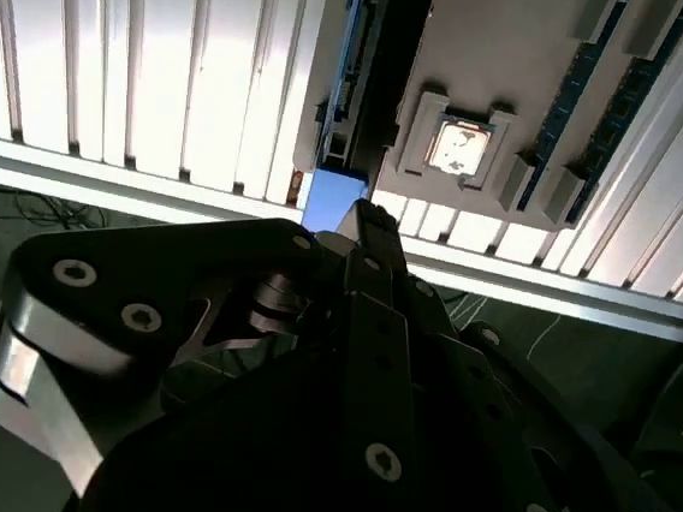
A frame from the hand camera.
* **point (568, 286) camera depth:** 0.394 m
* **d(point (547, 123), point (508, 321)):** 1.272 m
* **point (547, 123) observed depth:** 0.313 m
